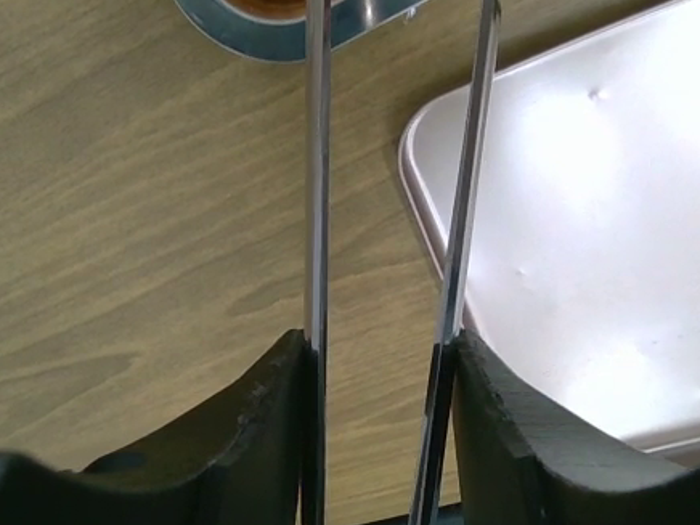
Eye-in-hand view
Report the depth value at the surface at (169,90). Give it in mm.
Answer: About 221 millimeters.
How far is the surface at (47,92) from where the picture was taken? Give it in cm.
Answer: About 22.7 centimeters.
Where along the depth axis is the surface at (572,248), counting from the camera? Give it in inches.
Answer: About 8.9 inches.
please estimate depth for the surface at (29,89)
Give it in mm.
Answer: About 228 millimeters.
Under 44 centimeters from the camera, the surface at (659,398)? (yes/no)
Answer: Yes.
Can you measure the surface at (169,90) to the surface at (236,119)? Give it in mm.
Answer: About 25 millimeters.
